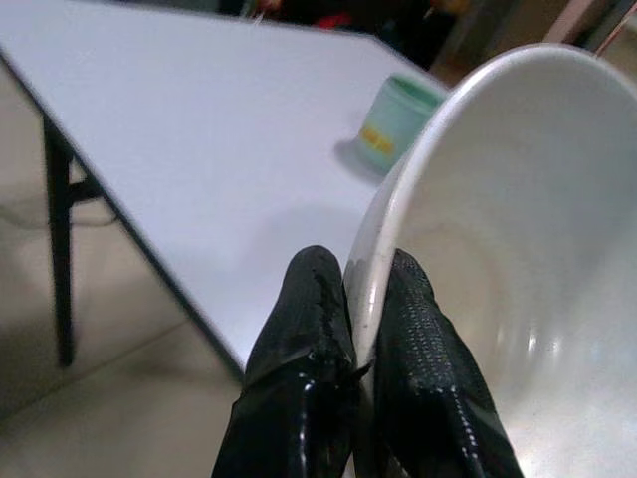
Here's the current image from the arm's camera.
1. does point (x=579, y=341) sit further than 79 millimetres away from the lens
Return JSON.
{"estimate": true}
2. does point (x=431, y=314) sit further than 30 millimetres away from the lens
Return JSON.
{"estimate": true}
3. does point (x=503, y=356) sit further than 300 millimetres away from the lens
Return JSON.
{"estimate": false}
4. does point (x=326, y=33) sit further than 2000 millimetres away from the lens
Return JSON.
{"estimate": false}
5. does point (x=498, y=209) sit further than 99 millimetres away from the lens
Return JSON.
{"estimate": true}
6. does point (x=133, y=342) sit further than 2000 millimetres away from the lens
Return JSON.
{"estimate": false}
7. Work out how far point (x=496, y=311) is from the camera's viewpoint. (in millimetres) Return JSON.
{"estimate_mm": 154}
